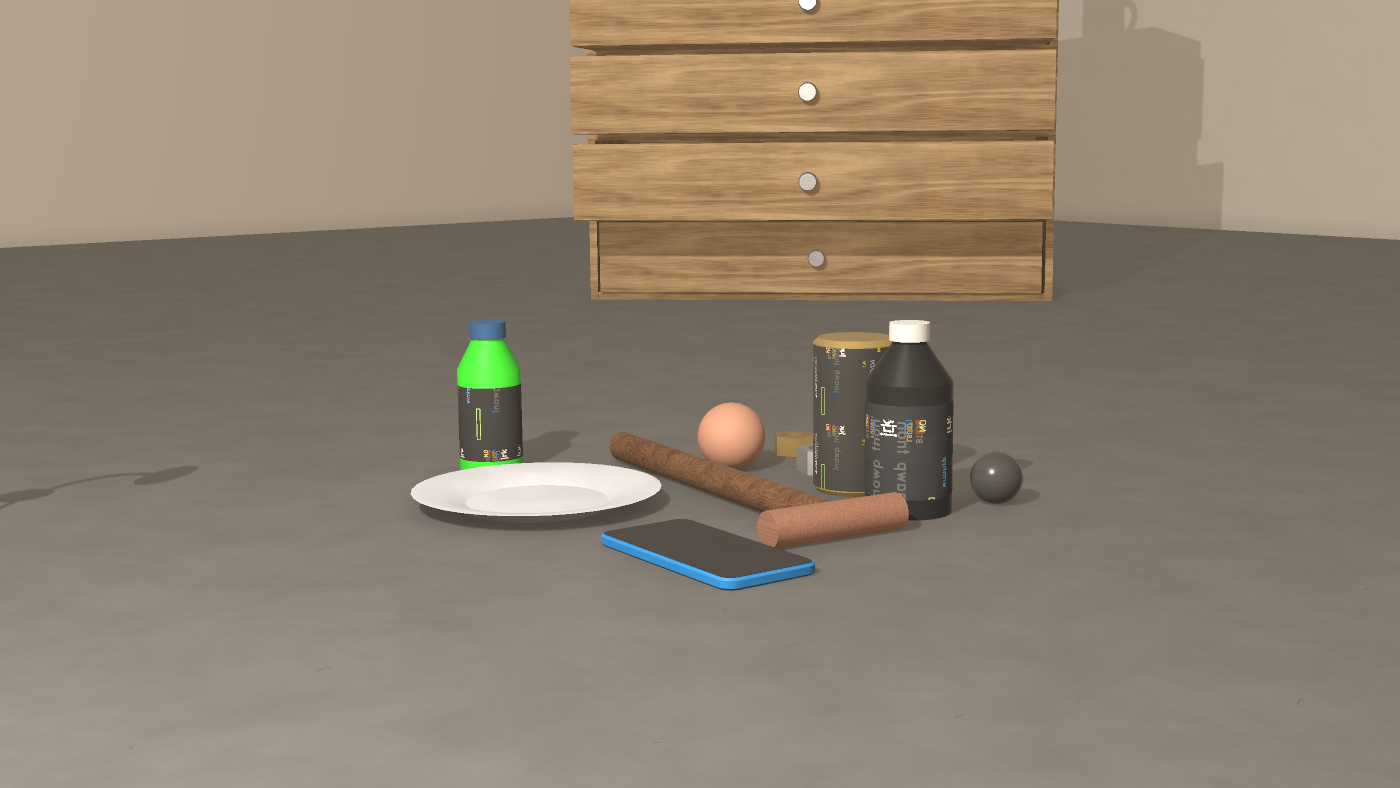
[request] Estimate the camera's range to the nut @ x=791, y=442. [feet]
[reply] ~4.9 feet
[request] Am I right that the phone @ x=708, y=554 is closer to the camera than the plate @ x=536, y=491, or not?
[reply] yes
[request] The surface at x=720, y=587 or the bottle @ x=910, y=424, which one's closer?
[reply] the surface at x=720, y=587
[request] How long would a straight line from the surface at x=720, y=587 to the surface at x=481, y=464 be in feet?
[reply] ~1.3 feet
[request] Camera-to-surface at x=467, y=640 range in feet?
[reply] ~3.2 feet
